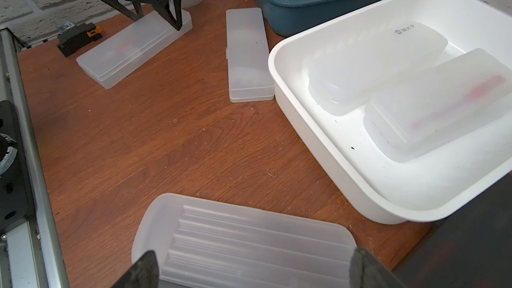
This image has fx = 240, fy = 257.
(1) Say how far the tool tip is from the white storage box at <418, 189>.
A. 15.6 centimetres
B. 26.1 centimetres
Solution: B
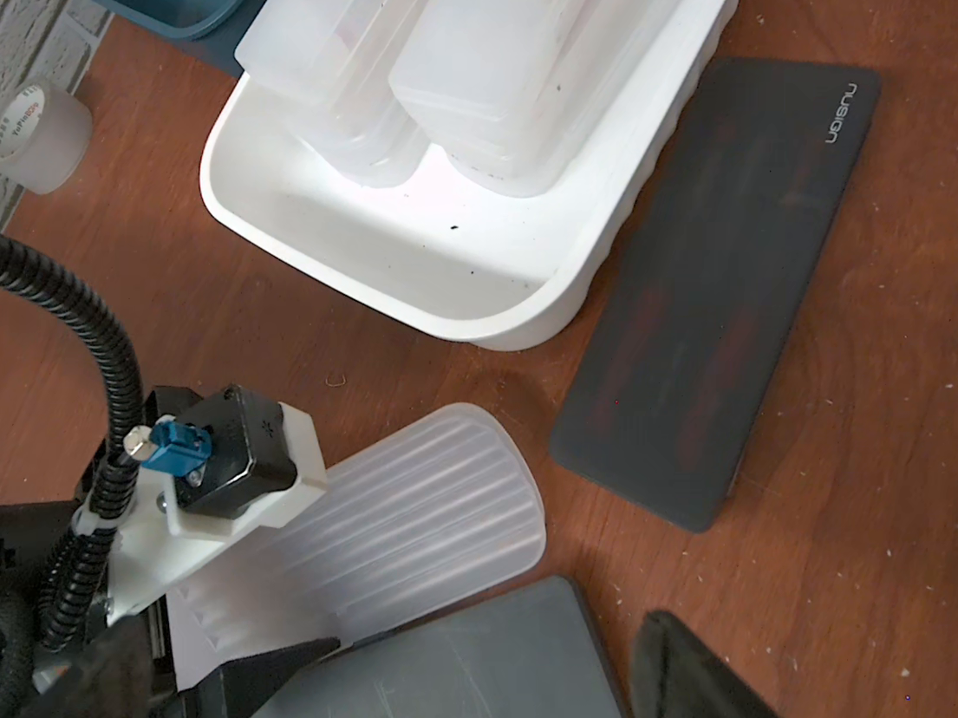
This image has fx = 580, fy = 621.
(2) Say how far the tool tip is from the white storage box at <335, 20>.
A. 53.4 centimetres
B. 101.1 centimetres
C. 28.2 centimetres
D. 191.3 centimetres
Solution: C
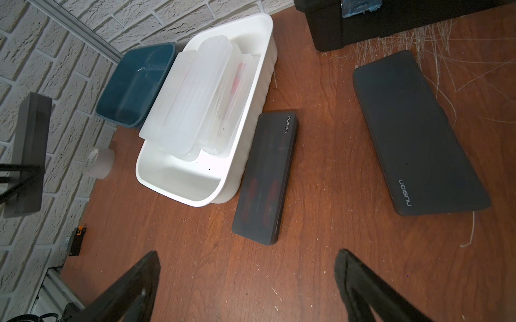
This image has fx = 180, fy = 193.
(3) Say how far the tool tip is from the white rectangular plastic bin at <199, 182>.
A. 63.0 centimetres
B. 29.2 centimetres
C. 13.5 centimetres
D. 6.3 centimetres
Solution: B
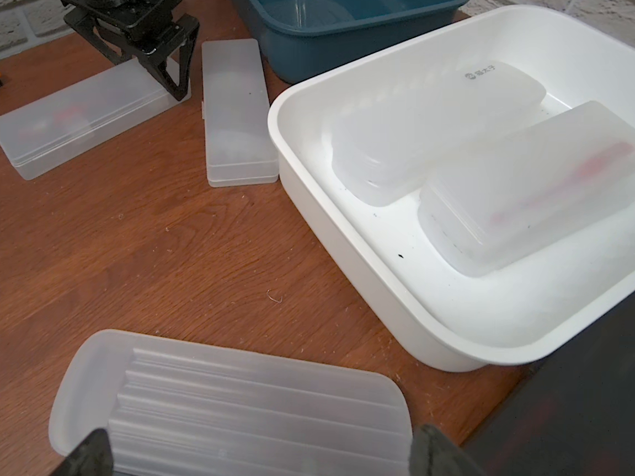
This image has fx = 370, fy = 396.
(4) Say how far the tool tip is from the white storage box at <502, 317>.
A. 7.4 centimetres
B. 4.0 centimetres
C. 13.6 centimetres
D. 25.3 centimetres
Solution: D
